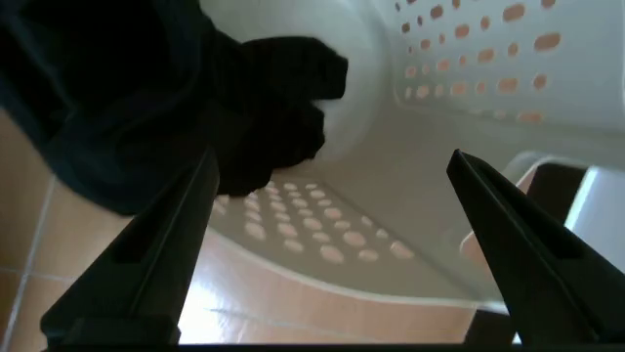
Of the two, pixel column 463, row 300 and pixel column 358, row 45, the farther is pixel column 358, row 45.
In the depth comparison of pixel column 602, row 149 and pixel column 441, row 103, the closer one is pixel column 602, row 149.
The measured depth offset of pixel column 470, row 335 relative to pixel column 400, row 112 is 193 mm.
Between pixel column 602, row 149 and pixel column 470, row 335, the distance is 574 mm.
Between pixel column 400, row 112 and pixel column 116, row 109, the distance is 391 mm.
